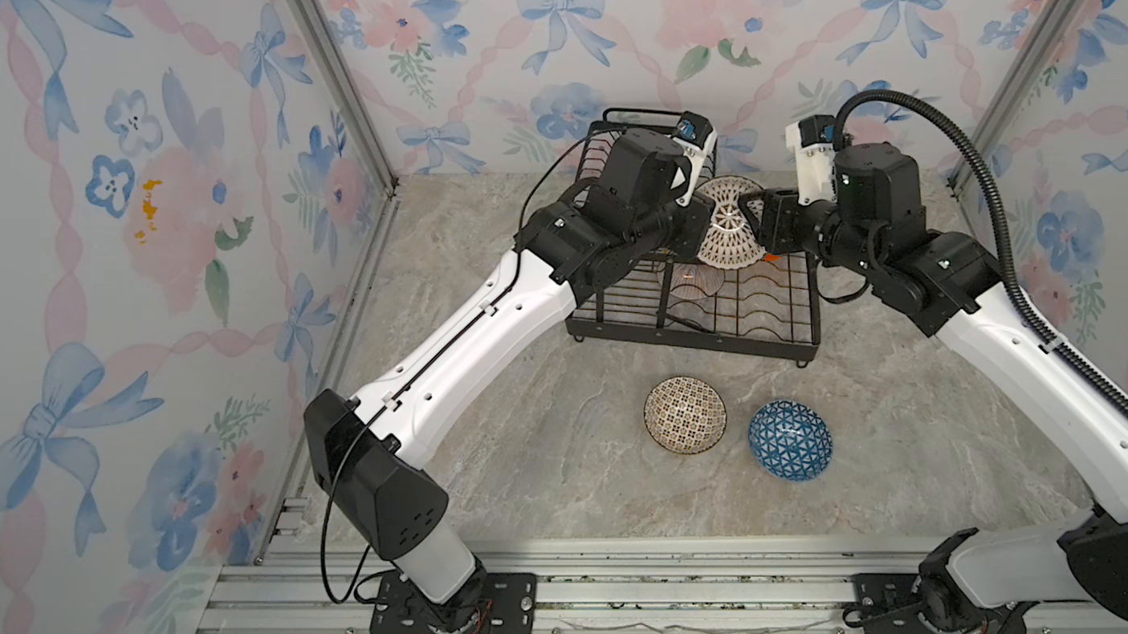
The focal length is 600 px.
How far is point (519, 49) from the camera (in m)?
1.04
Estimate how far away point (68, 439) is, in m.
0.56
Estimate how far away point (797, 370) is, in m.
0.96
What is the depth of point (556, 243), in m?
0.50
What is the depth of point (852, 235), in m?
0.57
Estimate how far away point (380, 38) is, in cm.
101.6
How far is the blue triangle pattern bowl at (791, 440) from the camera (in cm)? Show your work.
Opposite edges: (764, 467), (818, 413)
True span ≈ 11.0 cm
Span in the image = √((818 - 764)² + (467 - 413)²) = 76 px
Depth = focal length × true span / span in the image = 600 × 11.0 / 76 = 86.8 cm
